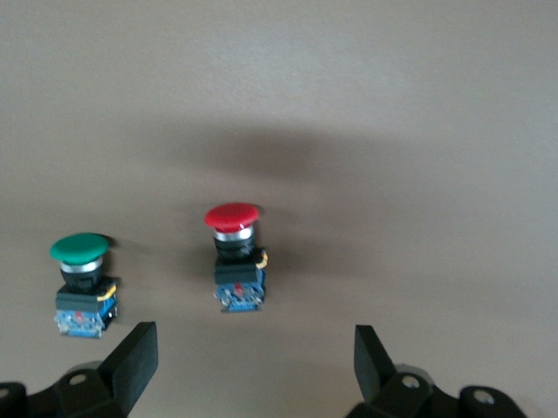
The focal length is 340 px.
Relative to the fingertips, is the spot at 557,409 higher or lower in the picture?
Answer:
In the picture, the spot at 557,409 appears lower than the fingertips.
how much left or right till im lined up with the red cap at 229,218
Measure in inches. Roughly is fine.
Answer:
Should be 1 inch left.
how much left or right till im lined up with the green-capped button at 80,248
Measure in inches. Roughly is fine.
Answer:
Should be 5 inches left.
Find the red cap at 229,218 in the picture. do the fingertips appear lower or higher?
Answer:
In the picture, the fingertips appear lower than the red cap at 229,218.
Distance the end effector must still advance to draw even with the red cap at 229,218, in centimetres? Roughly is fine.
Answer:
8 centimetres.
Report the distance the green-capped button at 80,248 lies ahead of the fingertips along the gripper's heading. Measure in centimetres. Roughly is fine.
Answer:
Roughly 9 centimetres.
